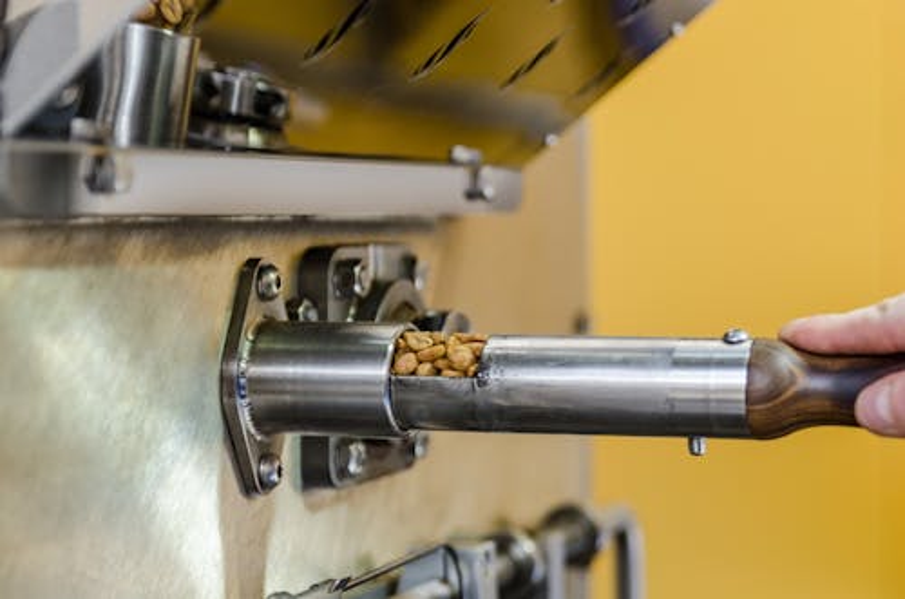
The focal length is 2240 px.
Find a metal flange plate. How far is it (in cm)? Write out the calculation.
Pixel: (234, 379)
Opposite edges: (248, 494), (250, 259)
Size in pixels = √((250 − 248)² + (494 − 259)²) = 235 px
Real size ≈ 7.8 cm
Distance from the camera = focal length × real size / size in pixels = 2240 × 7.8 / 235 = 74.3 cm
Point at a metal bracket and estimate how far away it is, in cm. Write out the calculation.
Pixel: (357, 301)
Opposite edges: (352, 485), (361, 245)
Size in pixels = √((361 − 352)² + (485 − 245)²) = 240 px
Real size ≈ 8.6 cm
Distance from the camera = focal length × real size / size in pixels = 2240 × 8.6 / 240 = 80.3 cm
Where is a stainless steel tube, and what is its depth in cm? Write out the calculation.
Pixel: (587, 388)
Opposite edges: (391, 395), (746, 380)
Size in pixels = √((746 − 391)² + (395 − 380)²) = 355 px
Real size ≈ 11.0 cm
Distance from the camera = focal length × real size / size in pixels = 2240 × 11.0 / 355 = 69.4 cm
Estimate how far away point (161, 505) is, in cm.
71.2
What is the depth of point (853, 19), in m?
0.837
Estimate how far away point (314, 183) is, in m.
0.749
